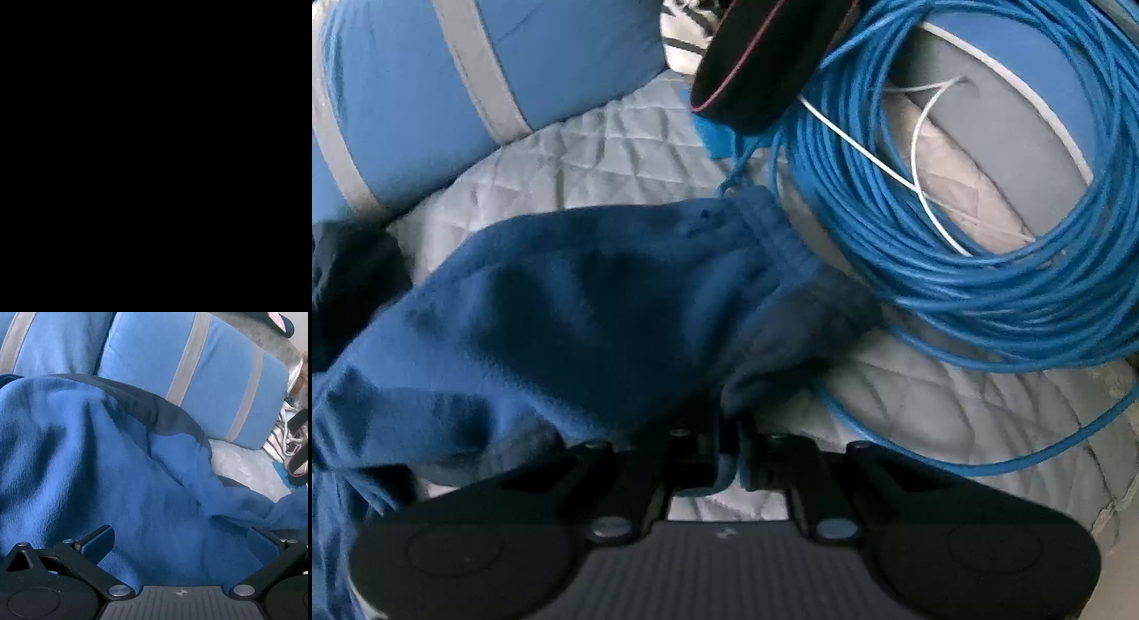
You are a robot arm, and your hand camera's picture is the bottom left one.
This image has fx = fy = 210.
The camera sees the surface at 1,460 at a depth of 134 millimetres.
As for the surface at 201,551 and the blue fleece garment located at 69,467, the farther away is the surface at 201,551.
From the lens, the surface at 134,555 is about 192 millimetres away.
